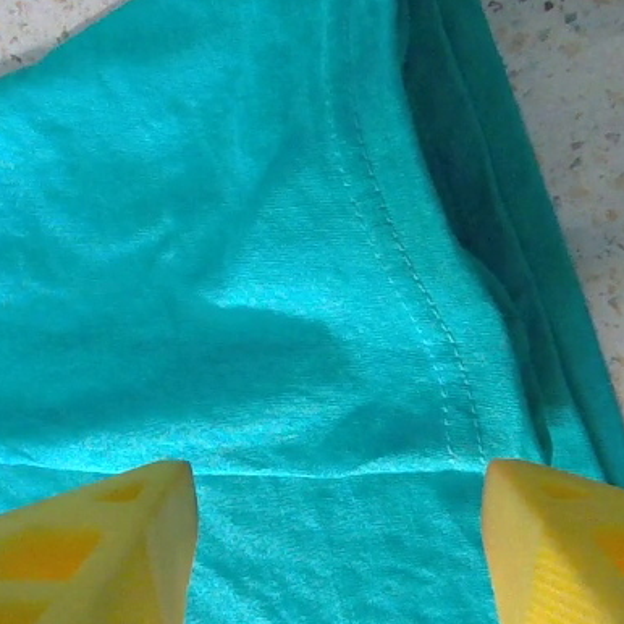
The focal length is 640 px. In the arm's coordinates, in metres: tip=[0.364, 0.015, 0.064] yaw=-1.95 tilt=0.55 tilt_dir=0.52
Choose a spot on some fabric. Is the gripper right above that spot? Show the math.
Fabric: pixel (241, 238)
Where the gripper would land: (420, 407)
Gap right in the picture ~ -0.044 m
Gap up in the picture ~ 0.032 m
Picture right, in the arm's axes = (cos(yaw), sin(yaw)) = (cos(-1.95), sin(-1.95)) = (-0.370, -0.929)
Picture up, in the arm's axes = (-sin(yaw), cos(yaw)) = (0.929, -0.370)
Move = gap right * picture right + gap up * picture up = -0.044 * (-0.370, -0.929) + 0.032 * (0.929, -0.370) = (0.046, 0.029) m
Target = tip + move = (0.364, 0.015) + (0.046, 0.029) = (0.410, 0.044) m
Length of the move = sqrt(0.046**2 + 0.029**2) = 0.054 m
Lined up (within 0.02 m)? 0.054 >= 0.02, so no
